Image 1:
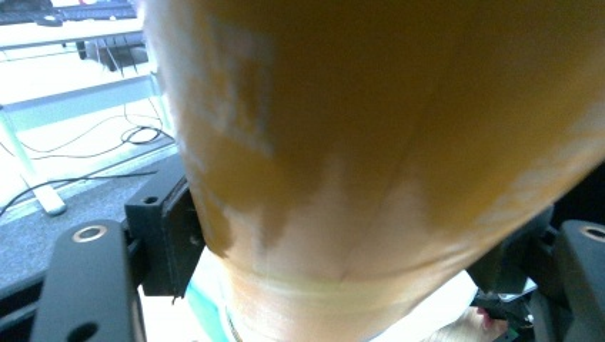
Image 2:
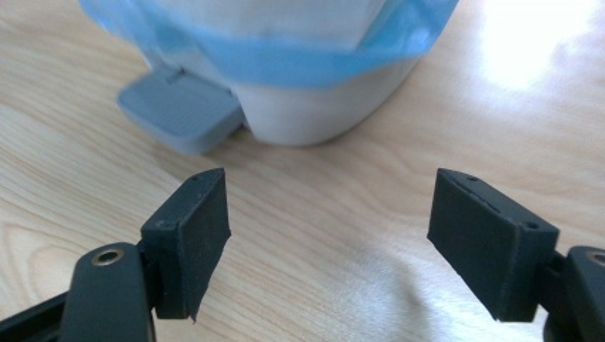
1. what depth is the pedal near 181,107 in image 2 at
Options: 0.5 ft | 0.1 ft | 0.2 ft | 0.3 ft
0.5 ft
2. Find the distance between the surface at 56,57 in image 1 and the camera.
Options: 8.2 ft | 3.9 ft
8.2 ft
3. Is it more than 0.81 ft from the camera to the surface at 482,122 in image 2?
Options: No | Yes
No
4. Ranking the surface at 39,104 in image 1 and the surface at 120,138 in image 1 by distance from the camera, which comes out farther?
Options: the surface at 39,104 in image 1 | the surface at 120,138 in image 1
the surface at 120,138 in image 1
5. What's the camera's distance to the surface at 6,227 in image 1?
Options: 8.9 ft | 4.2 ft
4.2 ft
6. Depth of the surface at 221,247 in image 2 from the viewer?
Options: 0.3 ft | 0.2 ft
0.3 ft
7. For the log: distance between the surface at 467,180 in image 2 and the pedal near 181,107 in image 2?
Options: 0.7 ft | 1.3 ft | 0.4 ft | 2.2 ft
0.4 ft
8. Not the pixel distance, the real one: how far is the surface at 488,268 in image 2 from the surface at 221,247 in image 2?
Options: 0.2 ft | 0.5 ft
0.2 ft
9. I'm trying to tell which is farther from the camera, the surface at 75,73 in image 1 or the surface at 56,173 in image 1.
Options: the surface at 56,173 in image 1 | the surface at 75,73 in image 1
the surface at 75,73 in image 1
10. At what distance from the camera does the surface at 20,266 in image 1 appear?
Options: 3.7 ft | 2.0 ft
3.7 ft
